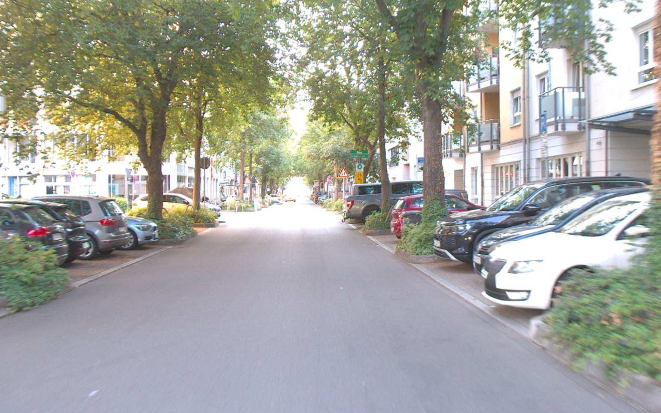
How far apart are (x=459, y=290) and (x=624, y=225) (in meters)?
3.39

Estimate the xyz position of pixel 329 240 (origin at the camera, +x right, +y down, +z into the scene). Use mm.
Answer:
(-30, 1094, 23560)

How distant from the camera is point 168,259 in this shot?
17.5 m

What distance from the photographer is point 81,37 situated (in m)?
18.1

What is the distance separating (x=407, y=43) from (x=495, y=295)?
805 centimetres

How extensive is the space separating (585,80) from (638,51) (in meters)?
3.49

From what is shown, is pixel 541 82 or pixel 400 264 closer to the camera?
pixel 400 264

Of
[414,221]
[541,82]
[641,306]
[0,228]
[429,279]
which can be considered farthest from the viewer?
[541,82]

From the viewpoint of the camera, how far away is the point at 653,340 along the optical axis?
5312 mm

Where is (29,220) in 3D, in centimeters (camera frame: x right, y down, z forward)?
(-555, 24, 1276)

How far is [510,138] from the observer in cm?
3040

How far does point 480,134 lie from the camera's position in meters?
33.1

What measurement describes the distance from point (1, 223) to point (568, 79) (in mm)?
19069

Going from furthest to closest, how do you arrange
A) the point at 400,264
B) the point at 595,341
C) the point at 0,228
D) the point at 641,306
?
1. the point at 400,264
2. the point at 0,228
3. the point at 595,341
4. the point at 641,306

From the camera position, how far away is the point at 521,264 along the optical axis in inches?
343

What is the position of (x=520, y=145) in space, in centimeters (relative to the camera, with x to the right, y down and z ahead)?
(793, -243, 2885)

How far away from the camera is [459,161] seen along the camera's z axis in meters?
40.1

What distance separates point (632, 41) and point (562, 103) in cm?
340

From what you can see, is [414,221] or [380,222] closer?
[414,221]

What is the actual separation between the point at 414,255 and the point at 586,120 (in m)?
9.24

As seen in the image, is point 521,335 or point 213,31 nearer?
point 521,335

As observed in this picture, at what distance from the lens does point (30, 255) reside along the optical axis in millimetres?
11572

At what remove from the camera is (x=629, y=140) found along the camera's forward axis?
2062 cm
